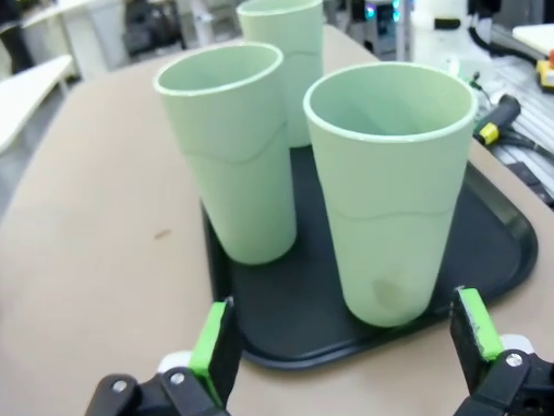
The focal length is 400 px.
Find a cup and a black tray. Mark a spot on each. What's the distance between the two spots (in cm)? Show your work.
Cup: pixel (389, 123), depth ≈ 24.0 cm
Black tray: pixel (298, 325), depth ≈ 26.9 cm
Difference across the image ≈ 15.0 cm
Depth difference = 26.9 - 24.0 = 2.9 cm
Distance = √(difference across the image² + depth difference²) = √(15.0² + 2.9²) = 15.3 cm
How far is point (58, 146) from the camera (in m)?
0.535
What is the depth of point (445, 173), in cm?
17.9
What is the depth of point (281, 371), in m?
0.242
